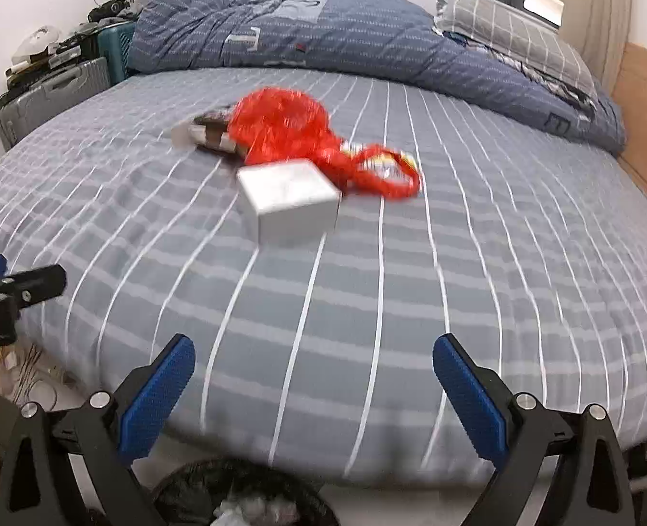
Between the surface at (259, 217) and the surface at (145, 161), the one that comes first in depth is the surface at (259, 217).
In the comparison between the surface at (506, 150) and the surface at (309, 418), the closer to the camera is the surface at (309, 418).
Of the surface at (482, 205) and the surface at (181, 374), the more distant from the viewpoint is the surface at (482, 205).
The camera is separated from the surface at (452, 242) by 10 in.
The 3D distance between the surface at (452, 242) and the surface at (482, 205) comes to 4 in.
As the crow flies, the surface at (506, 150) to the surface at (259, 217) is 21 in.
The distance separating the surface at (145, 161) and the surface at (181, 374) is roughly 13 in.
